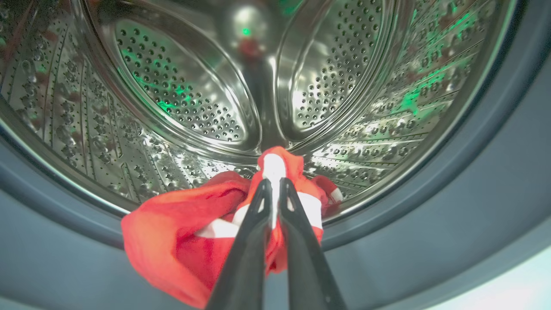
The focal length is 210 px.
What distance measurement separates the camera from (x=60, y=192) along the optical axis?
0.496 ft

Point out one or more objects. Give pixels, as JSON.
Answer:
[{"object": "steel drum", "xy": [181, 86]}, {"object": "grey rubber ring", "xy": [430, 206]}]

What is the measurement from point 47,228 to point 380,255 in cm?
21.1

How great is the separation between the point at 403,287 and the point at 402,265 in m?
0.012

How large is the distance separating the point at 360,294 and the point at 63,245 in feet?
0.614

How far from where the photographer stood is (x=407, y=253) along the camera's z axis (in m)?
0.121

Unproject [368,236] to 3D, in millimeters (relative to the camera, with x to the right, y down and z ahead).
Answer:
(64, 60, 144)

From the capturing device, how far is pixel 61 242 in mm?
127

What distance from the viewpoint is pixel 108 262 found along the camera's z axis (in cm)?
13.8

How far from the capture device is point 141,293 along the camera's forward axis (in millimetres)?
131

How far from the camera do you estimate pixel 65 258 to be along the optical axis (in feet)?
0.403

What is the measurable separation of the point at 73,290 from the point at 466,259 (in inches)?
8.34

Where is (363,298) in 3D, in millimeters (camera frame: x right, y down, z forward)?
(52, 87, 120)

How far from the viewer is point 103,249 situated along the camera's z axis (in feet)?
0.466

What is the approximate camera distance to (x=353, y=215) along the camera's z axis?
0.530ft
